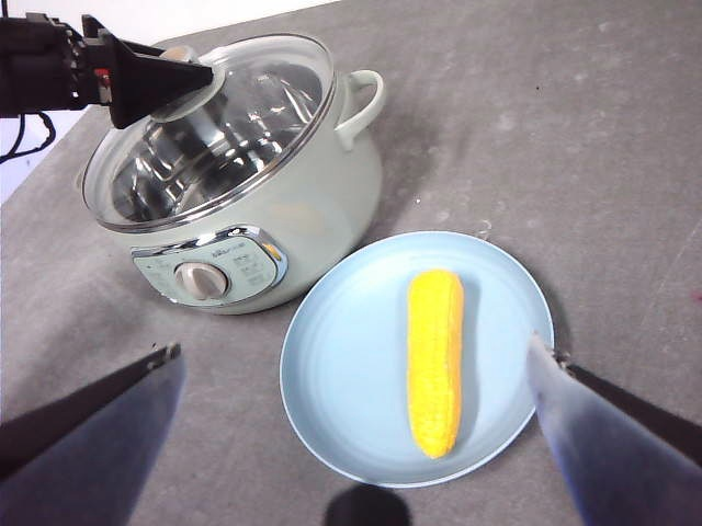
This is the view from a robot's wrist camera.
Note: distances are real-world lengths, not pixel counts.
[request] distance between pixel column 527, row 86 and pixel column 204, row 255?
[reply] 37.5 cm
[request] What's the distance to the corn at column 436, row 363 from the camera position?
[reply] 32.2 cm
[request] please estimate depth for pixel column 125, row 183
[reply] 45.6 cm
[request] Let me know the depth of pixel column 527, row 86.
[reply] 52.0 cm
